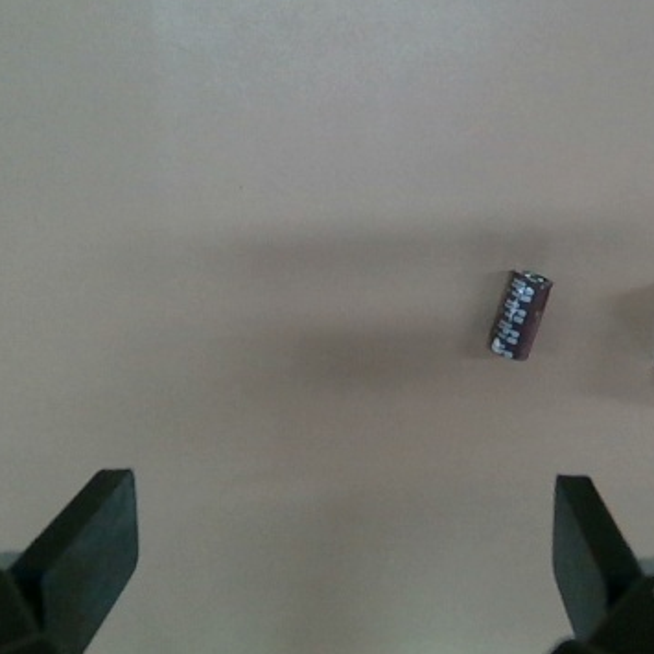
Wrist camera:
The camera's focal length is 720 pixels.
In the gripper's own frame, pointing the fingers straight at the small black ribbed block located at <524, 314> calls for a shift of 10.4 cm right and 3.8 cm down.
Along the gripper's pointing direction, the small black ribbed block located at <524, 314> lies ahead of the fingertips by 34.4 cm.
